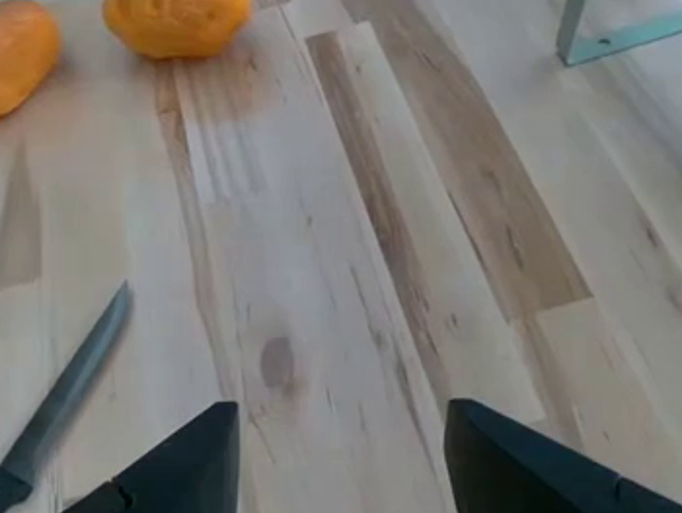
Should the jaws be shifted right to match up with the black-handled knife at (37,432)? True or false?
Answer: false
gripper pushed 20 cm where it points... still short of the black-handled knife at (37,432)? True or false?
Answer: false
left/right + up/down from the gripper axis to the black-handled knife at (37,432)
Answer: left 13.4 cm and down 10.2 cm
